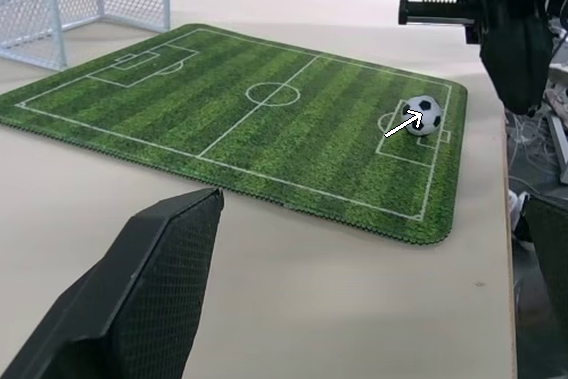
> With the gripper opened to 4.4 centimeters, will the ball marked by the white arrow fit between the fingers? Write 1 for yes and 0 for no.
1
